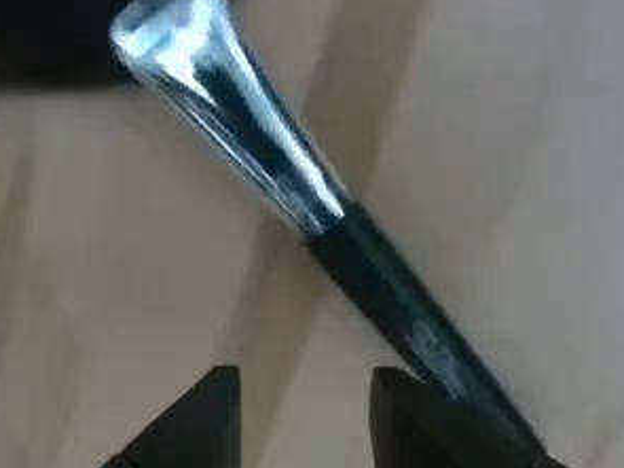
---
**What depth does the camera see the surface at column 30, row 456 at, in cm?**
13.0 cm

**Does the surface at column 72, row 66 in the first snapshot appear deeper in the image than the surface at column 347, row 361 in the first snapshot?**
Nope

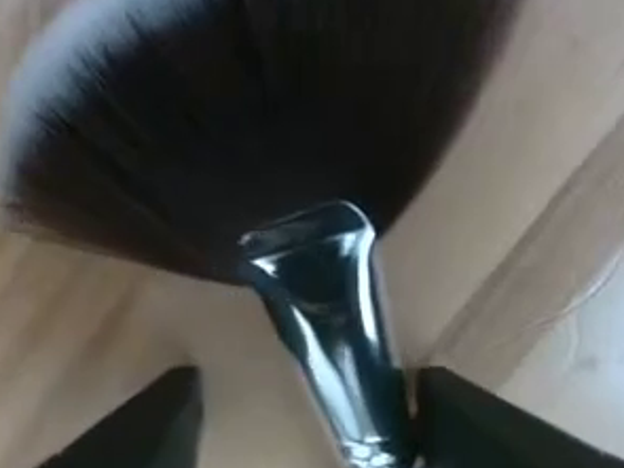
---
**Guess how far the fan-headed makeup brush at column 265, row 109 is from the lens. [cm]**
8.7 cm

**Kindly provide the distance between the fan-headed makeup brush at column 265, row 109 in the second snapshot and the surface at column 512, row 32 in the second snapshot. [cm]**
3.2 cm

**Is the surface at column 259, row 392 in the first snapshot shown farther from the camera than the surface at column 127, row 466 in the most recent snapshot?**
Yep

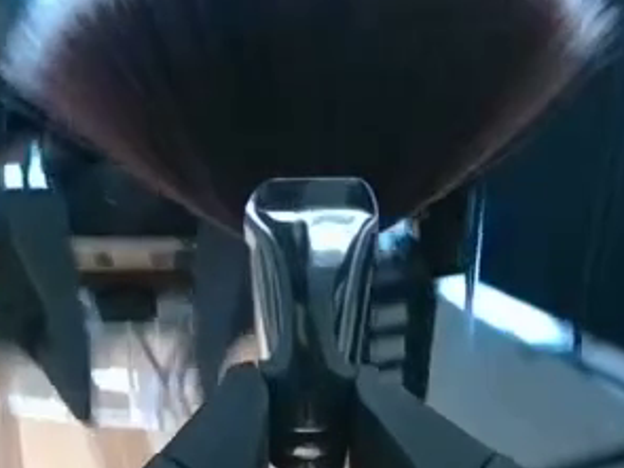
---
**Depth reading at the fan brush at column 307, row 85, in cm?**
10.9 cm

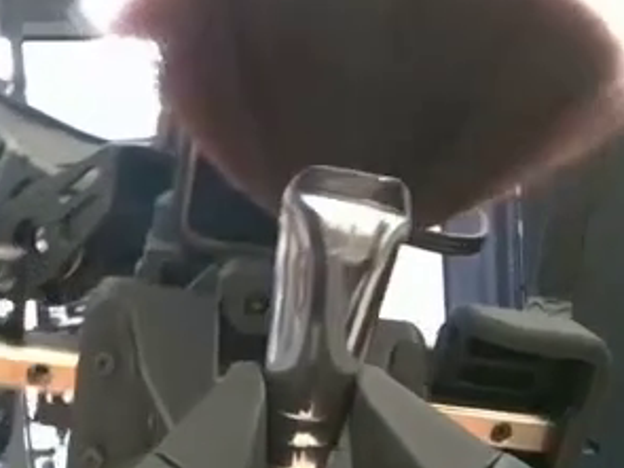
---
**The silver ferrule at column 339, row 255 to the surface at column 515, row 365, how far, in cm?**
11.2 cm

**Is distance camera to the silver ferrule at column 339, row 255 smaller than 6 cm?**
Nope

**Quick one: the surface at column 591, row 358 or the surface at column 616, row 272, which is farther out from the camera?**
The surface at column 616, row 272

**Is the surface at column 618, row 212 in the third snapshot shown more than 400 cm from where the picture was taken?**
Nope

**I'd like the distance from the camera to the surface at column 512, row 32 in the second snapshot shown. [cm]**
8.9 cm

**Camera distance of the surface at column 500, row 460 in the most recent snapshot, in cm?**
7.4 cm

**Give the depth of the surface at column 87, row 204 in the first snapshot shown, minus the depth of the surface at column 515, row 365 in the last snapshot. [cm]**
-6.7 cm

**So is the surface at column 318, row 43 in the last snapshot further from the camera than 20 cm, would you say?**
Nope

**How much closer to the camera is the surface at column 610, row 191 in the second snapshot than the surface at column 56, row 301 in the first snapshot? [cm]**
2.3 cm

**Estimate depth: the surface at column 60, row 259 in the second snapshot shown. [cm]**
8.9 cm

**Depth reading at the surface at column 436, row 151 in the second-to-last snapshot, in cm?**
11.2 cm

